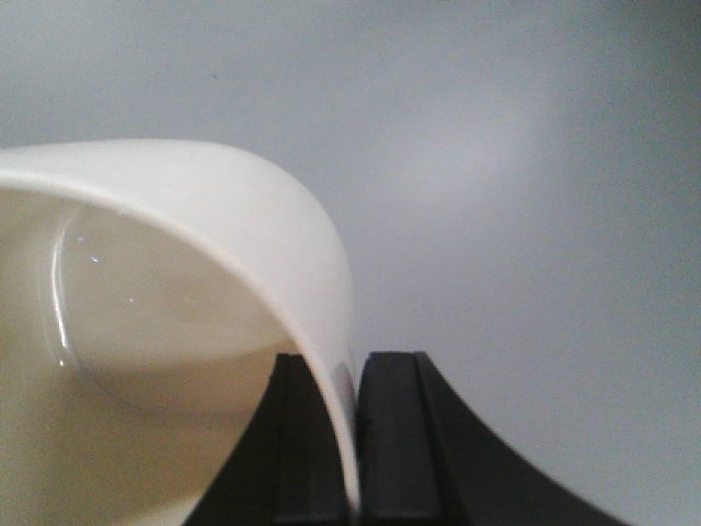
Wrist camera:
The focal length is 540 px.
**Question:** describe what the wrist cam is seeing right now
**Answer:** A white, rounded, open container fills the left side, with its rim between two dark gripper fingers at the bottom. Behind it is a plain, blurry grey surface with a soft bright patch of light.

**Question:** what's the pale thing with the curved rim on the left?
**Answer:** a white cup or bowl

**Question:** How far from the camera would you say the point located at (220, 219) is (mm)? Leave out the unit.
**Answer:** 99

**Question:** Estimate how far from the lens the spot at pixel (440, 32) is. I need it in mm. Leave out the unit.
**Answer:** 1300

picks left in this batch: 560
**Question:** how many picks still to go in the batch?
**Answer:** There are 560 picks left in this batch.

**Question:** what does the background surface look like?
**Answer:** It's a smooth, plain grey surface with a soft glare on it.

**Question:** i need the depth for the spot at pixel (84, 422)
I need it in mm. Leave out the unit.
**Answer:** 174

